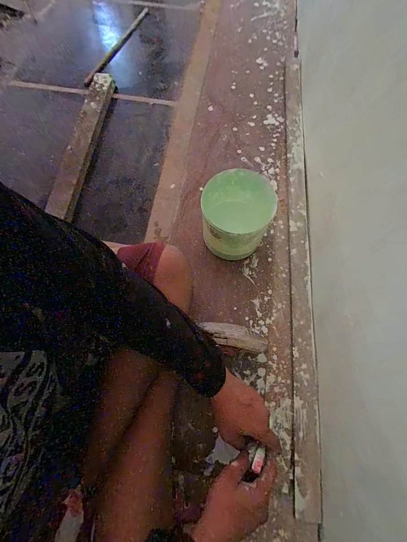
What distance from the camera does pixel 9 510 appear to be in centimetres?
34.9

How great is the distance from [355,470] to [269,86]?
1091 millimetres

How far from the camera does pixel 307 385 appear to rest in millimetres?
538

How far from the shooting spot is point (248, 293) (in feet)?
2.048

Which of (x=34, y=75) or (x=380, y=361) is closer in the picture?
(x=380, y=361)

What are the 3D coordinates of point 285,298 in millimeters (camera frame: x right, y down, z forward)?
(198, 67, 609)

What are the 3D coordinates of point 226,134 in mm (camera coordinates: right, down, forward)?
(71, -433, 796)

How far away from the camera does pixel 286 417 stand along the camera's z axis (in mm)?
526

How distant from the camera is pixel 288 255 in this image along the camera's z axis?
2.117 ft

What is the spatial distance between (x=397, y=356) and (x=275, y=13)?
1413 mm

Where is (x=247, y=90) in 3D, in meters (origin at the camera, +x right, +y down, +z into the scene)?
(0.152, -0.629, 0.878)

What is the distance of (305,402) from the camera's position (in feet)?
1.731

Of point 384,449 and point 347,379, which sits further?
point 347,379

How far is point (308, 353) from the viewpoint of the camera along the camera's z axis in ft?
1.834

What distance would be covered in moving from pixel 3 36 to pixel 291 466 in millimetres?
1718

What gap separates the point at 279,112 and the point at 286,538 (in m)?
1.093

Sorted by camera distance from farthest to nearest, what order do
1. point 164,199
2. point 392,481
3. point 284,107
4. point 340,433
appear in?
point 284,107 → point 164,199 → point 340,433 → point 392,481

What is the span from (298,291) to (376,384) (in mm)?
246

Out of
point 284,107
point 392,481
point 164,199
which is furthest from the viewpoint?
point 284,107

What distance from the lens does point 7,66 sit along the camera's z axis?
911 mm

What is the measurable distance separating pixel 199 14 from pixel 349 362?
145.0 cm

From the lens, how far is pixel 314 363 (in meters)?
0.557

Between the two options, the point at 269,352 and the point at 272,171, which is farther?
the point at 272,171
